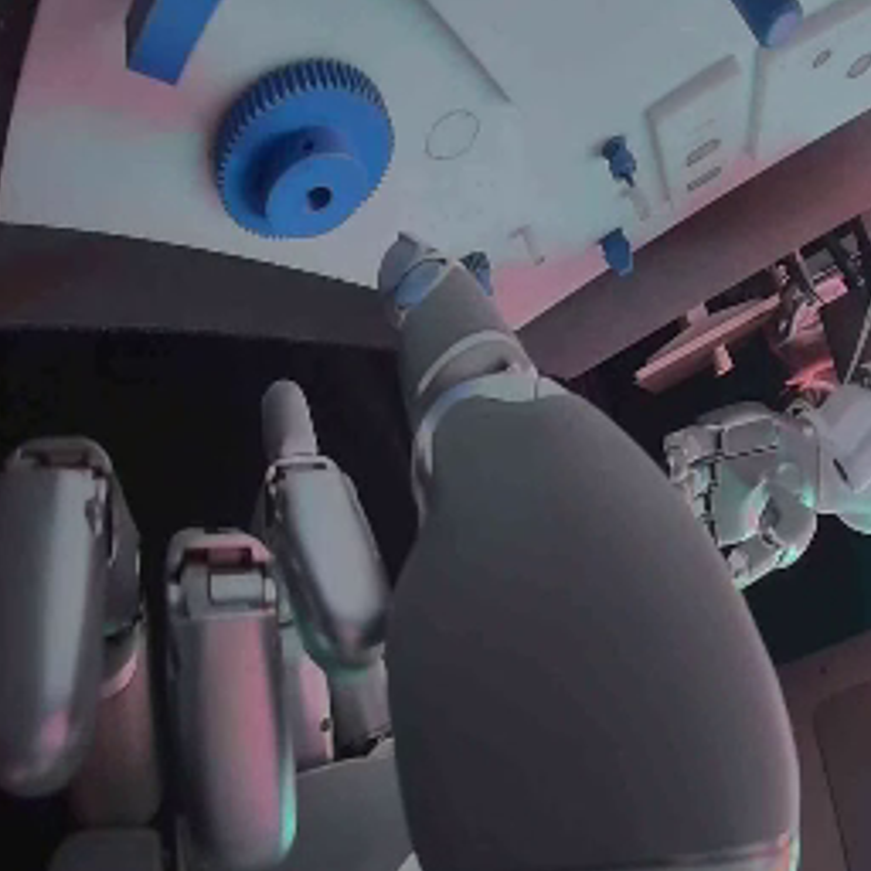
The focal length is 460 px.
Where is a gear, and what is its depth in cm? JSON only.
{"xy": [304, 148], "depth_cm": 12.2}
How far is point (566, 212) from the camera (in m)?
0.253
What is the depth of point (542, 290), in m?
0.355
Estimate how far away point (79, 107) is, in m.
0.091
